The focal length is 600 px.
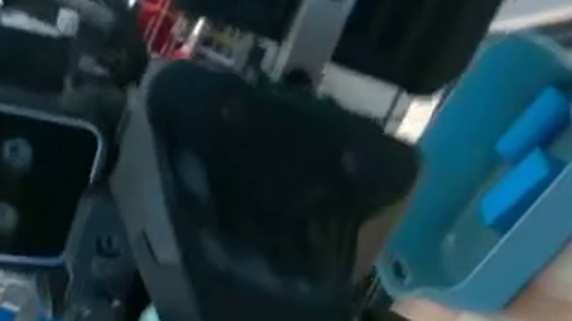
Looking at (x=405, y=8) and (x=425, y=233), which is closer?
(x=405, y=8)

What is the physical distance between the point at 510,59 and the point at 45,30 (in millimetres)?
443

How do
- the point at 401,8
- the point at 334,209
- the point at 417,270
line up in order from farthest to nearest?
the point at 417,270
the point at 401,8
the point at 334,209

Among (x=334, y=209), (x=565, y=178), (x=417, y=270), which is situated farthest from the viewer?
(x=417, y=270)

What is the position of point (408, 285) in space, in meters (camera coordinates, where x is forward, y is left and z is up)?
(0.470, -0.092, -0.096)

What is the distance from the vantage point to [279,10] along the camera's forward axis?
12.9cm

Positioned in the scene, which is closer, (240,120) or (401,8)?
(240,120)

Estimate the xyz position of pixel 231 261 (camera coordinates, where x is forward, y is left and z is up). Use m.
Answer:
(0.088, 0.008, -0.015)

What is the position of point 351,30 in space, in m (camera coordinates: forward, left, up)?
(0.134, -0.013, 0.027)

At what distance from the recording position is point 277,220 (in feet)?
0.335

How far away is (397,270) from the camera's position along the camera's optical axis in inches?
20.05

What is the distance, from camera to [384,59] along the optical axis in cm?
13.7

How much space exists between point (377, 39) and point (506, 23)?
0.582 meters

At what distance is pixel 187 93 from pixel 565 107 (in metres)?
0.448

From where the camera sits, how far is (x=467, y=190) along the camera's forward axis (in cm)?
56.3

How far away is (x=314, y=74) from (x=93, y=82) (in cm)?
5.8

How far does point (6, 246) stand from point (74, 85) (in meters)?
0.044

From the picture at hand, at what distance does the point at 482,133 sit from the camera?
545 mm

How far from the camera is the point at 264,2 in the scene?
0.129 meters

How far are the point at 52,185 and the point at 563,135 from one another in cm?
44.5

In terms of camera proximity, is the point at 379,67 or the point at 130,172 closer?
the point at 130,172

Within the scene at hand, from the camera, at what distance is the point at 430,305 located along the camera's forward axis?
1.825 feet

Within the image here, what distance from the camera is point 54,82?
0.465ft
